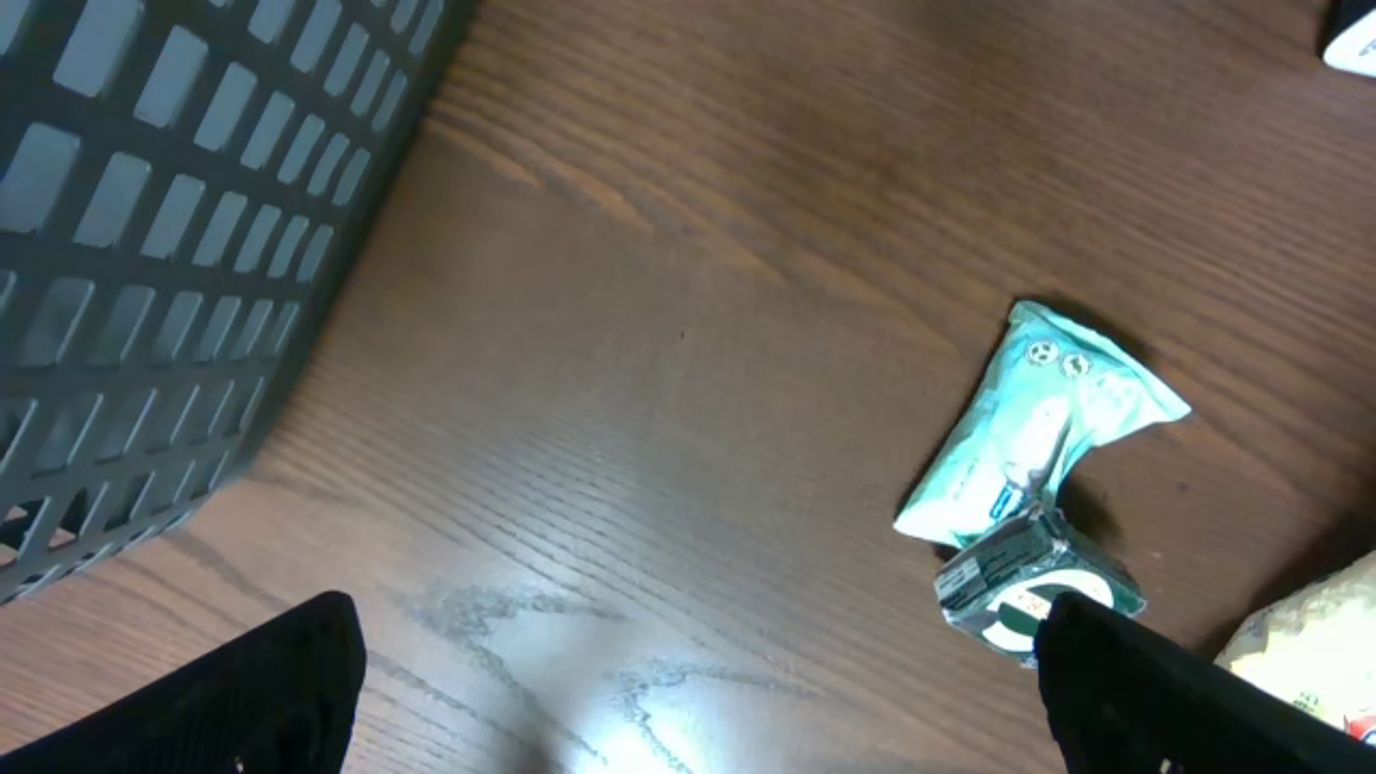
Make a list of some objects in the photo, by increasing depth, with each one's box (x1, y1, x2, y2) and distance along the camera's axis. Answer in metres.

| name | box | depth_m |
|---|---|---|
| gray plastic basket | [0, 0, 471, 602] | 0.198 |
| beige snack package | [1217, 553, 1376, 746] | 0.293 |
| dark green wrapped candy | [935, 503, 1146, 669] | 0.295 |
| teal plastic packet | [894, 301, 1191, 548] | 0.311 |

